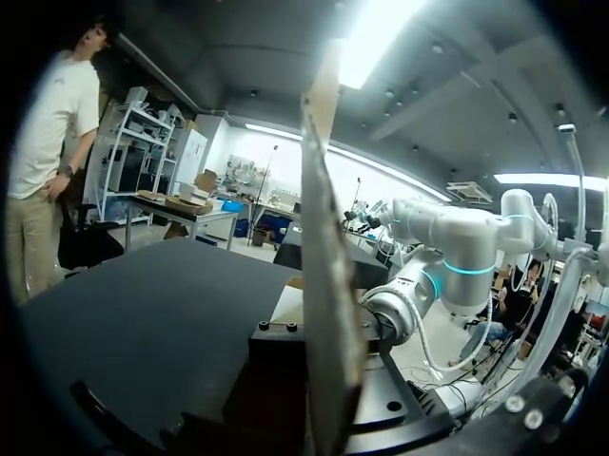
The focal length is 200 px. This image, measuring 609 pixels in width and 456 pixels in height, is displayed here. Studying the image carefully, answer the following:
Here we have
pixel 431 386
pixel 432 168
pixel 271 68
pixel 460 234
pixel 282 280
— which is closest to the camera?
pixel 460 234

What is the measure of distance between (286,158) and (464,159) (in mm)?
4289

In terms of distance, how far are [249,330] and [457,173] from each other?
5.964 meters

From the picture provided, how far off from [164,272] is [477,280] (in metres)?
0.662

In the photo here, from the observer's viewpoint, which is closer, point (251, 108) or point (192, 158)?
point (192, 158)

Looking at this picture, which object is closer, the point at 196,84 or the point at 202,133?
the point at 196,84

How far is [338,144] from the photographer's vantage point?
426.4cm

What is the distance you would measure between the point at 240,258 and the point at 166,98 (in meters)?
4.548

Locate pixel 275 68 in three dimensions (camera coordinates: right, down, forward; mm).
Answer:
(-663, -2906, 2559)

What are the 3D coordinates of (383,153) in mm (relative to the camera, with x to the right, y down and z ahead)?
(1722, -1997, 4408)

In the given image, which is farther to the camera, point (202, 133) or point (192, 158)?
point (202, 133)

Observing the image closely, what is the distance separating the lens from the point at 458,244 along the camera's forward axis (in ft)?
0.872

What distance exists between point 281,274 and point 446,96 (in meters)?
2.766

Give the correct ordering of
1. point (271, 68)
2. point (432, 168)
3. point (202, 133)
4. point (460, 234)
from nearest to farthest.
1. point (460, 234)
2. point (271, 68)
3. point (202, 133)
4. point (432, 168)

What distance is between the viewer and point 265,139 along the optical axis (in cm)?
446.6

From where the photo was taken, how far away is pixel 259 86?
3266 millimetres

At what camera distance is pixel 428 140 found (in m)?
3.450

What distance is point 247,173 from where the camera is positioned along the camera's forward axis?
449.8cm

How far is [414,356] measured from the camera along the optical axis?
141.8 centimetres

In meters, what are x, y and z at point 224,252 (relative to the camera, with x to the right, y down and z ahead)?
(-0.332, 0.064, 0.693)

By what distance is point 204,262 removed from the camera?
0.544 m

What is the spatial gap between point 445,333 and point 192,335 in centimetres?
278.3

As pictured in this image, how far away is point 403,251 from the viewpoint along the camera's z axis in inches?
75.59
